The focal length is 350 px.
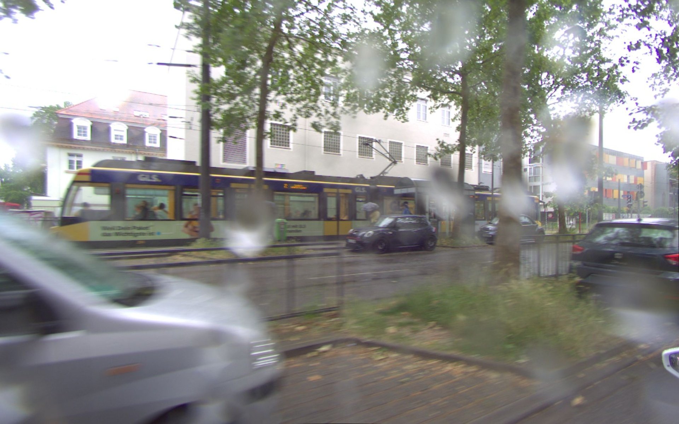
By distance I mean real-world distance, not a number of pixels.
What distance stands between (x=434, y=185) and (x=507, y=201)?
12337 mm

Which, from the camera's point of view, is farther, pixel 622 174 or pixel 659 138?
pixel 622 174

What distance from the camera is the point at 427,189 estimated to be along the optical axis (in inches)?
659

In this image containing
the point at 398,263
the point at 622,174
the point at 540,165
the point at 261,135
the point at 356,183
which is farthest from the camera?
the point at 622,174

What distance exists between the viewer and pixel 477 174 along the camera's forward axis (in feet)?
112

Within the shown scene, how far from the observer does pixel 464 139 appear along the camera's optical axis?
18.9 metres

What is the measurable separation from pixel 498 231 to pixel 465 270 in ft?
3.01

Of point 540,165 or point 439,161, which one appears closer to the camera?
point 439,161

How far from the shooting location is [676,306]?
4.82m

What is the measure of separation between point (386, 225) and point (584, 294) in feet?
26.1

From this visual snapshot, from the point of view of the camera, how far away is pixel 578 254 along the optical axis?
18.6ft

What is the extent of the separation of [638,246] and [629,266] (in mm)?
318

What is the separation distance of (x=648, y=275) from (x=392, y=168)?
23.9m

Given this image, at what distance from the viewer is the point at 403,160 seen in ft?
95.5

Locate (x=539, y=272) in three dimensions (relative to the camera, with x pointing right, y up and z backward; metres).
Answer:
(4.00, -1.14, -7.06)

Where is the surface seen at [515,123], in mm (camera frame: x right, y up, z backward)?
(2484, 1254, -5004)

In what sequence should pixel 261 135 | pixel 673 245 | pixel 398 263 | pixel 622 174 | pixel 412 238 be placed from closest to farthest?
pixel 673 245 < pixel 398 263 < pixel 261 135 < pixel 412 238 < pixel 622 174

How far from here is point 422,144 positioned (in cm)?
3037

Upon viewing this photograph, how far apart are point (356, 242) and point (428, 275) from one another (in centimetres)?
713

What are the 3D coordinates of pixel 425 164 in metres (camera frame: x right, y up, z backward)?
(7.34, 4.20, -30.55)

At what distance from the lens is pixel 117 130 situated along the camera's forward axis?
43273 mm

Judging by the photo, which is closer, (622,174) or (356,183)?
(356,183)

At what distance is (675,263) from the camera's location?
4825 mm
